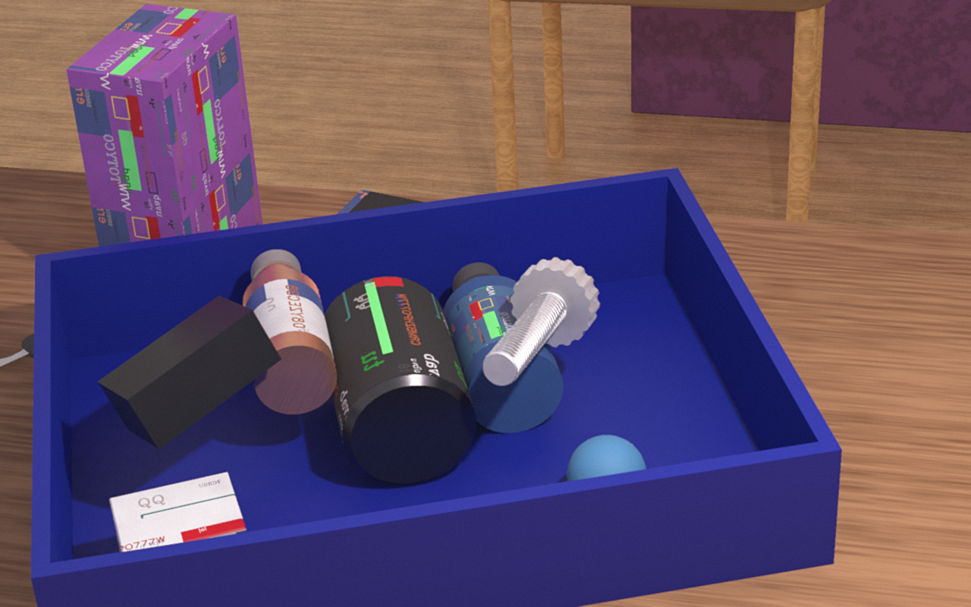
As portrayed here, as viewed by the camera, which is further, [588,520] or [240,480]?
[240,480]

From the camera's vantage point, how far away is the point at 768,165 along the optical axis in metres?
2.848

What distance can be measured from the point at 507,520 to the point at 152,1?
8.826 ft

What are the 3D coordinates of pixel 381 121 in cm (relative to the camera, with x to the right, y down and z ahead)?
(-16.5, -29.0, 302.5)

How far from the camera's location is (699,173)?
2838mm

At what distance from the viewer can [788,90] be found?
9.606ft

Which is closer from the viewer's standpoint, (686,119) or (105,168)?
(105,168)

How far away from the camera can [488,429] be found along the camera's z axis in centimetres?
109.5

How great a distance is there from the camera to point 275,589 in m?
0.926

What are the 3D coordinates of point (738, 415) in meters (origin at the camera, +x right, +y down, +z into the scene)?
(0.146, 0.065, 1.096)

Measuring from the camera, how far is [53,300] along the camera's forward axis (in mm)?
1120

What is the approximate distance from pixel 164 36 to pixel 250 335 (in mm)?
251

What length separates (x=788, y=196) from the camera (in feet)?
7.982

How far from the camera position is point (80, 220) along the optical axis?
132.6 cm

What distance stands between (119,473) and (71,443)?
44mm

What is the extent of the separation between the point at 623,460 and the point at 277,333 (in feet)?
0.670

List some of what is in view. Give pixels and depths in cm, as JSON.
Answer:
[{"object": "can", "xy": [397, 382], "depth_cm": 101.5}, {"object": "bolt", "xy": [543, 316], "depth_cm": 103.7}]
